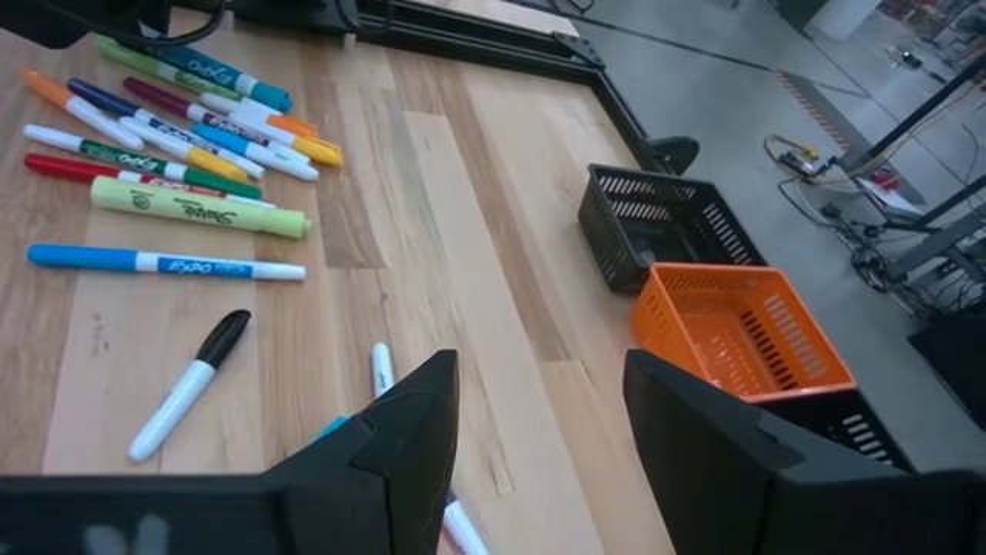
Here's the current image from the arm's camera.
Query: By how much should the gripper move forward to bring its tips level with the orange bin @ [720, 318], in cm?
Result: 31.4cm
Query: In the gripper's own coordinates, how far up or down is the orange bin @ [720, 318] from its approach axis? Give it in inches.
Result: down: 5.3in
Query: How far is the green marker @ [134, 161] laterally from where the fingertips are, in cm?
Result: left: 24.2cm
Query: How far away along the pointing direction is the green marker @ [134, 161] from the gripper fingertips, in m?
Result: 0.226m
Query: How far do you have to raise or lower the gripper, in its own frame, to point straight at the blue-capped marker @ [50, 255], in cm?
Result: down: 2.4cm
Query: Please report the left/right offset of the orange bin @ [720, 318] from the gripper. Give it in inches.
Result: right: 7.6in
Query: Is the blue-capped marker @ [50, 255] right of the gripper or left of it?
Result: left
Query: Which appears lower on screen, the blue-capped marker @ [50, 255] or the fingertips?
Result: the fingertips
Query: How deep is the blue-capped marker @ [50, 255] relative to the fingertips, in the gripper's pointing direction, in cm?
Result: 15.3cm
